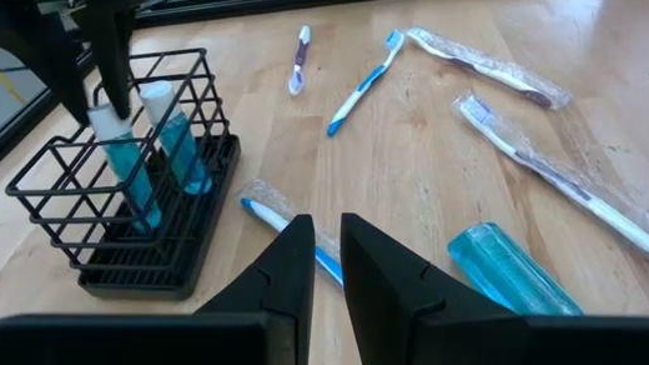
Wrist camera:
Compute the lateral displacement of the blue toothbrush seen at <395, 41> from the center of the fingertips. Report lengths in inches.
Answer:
For the blue toothbrush seen at <395, 41>: 4.5 in to the right.
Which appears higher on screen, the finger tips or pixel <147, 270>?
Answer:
In the shot, the finger tips appear higher than pixel <147, 270>.
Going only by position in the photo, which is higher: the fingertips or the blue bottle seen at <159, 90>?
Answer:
In the photo, the blue bottle seen at <159, 90> appears higher than the fingertips.
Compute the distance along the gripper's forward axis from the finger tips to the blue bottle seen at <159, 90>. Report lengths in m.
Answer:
Estimated 0.163 m.
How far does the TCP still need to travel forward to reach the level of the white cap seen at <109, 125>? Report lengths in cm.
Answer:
Roughly 15.2 cm.
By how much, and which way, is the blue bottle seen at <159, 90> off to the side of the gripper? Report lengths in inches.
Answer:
3.6 in to the left, more or less.
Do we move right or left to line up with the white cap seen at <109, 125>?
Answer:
I'm going with left.
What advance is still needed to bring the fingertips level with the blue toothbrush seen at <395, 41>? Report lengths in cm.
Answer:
38.1 cm more.
